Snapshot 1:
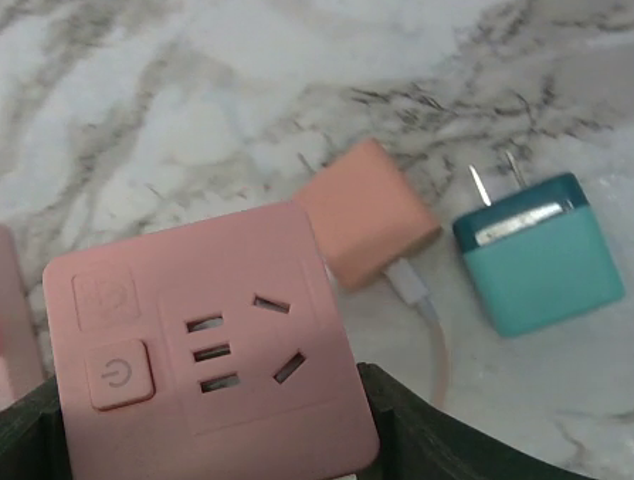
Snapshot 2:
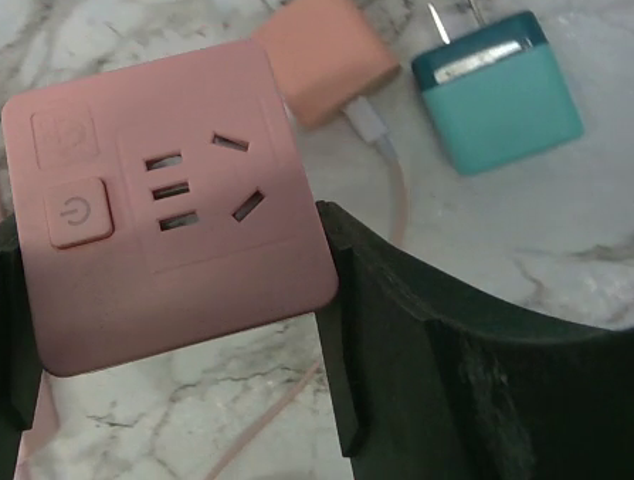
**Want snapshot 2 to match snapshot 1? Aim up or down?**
Up.

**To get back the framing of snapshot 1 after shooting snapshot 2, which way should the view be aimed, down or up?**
Up.

